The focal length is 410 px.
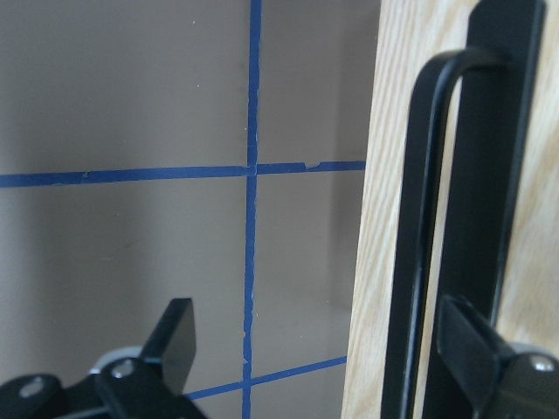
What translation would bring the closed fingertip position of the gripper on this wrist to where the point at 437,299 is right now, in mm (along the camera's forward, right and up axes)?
(18, 54, -1)

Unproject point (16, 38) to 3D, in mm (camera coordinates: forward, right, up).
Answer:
(283, -189, 118)

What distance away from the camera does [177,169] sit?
13.76 inches

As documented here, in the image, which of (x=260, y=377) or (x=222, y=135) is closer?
(x=222, y=135)

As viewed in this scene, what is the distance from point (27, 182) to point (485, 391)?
0.329 metres

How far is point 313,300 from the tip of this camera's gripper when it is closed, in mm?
291

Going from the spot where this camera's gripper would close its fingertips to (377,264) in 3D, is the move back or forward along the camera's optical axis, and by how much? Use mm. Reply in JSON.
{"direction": "forward", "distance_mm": 70}

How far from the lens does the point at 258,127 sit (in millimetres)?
365

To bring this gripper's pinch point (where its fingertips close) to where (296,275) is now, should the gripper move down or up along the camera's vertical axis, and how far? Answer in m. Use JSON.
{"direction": "down", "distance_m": 0.031}

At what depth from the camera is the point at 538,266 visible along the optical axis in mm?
150

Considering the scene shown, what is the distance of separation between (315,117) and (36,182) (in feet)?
0.786

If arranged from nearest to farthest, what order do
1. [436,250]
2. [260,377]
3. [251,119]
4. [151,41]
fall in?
1. [436,250]
2. [151,41]
3. [251,119]
4. [260,377]

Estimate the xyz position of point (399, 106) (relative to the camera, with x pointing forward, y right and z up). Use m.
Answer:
(0.207, 0.057, 0.051)

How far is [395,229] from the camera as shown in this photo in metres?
0.214

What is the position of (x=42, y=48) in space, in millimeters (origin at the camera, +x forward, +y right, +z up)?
(290, -174, 114)

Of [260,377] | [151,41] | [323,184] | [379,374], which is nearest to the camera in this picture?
[379,374]

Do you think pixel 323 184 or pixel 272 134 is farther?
pixel 323 184

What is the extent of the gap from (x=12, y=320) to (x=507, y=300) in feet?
1.190

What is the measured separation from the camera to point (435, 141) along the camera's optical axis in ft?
0.408

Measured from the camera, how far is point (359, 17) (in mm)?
370

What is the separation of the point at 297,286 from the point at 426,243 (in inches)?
12.15

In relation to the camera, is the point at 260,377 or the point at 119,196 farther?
the point at 260,377

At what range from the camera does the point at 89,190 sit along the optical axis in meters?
0.328

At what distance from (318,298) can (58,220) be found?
262mm

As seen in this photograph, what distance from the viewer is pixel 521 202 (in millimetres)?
153

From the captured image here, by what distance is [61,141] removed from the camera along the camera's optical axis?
312 millimetres

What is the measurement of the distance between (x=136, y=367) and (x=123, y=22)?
283 mm
